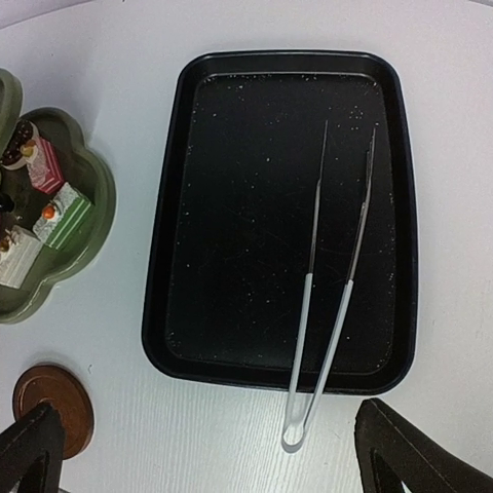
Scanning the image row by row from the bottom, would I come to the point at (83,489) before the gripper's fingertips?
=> yes
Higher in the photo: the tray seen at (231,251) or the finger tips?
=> the tray seen at (231,251)
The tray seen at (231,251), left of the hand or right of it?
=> right
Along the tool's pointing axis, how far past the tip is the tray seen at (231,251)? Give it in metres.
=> ~0.235 m
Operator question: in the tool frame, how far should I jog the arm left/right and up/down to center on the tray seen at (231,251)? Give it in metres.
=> right 0.022 m, down 0.063 m
